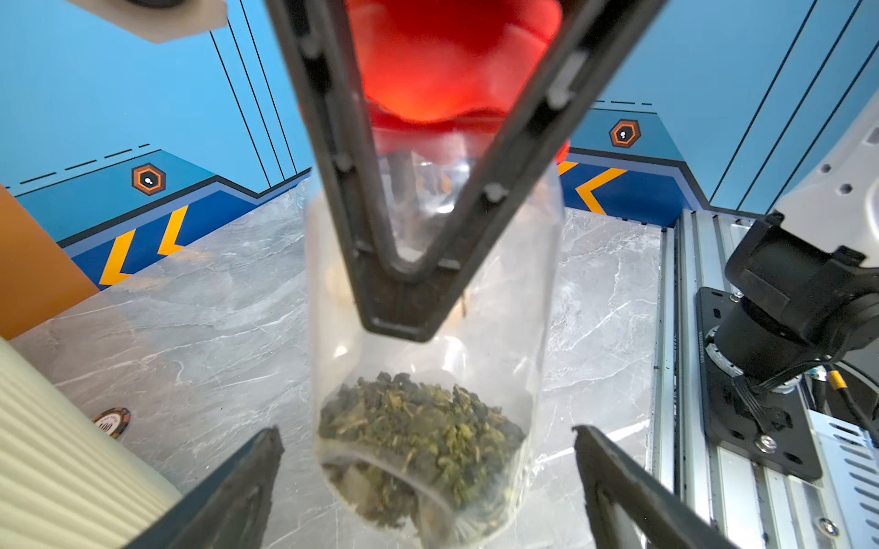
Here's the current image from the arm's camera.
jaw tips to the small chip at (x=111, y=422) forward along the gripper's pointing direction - 14 cm
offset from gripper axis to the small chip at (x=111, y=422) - Left: 32 cm, then down: 17 cm
